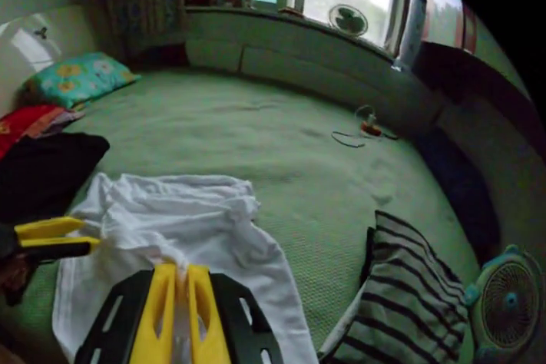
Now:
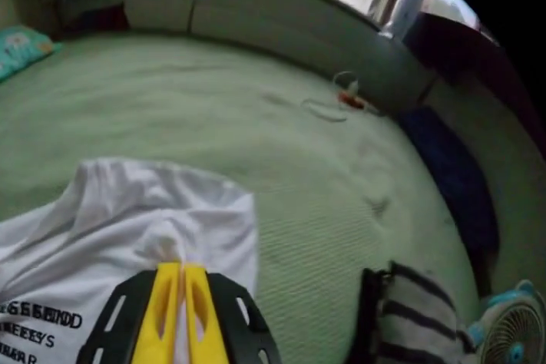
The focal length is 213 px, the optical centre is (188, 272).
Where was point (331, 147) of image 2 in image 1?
[350, 165]
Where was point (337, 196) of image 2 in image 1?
[352, 192]
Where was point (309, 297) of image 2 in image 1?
[337, 236]
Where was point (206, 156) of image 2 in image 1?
[275, 167]
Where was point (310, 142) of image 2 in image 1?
[335, 161]
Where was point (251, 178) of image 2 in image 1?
[301, 180]
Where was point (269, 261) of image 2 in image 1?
[314, 218]
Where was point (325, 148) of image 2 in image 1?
[345, 165]
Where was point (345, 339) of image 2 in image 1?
[361, 259]
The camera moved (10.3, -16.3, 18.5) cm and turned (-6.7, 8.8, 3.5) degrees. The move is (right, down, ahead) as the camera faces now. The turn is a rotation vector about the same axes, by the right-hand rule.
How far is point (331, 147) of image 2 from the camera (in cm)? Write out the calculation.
In image 1: (350, 165)
Lens distortion: too large to triangulate
Estimated depth ≈ 34.6 cm
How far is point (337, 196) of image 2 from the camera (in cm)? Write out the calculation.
In image 1: (352, 192)
Lens distortion: too large to triangulate
Estimated depth ≈ 28.3 cm
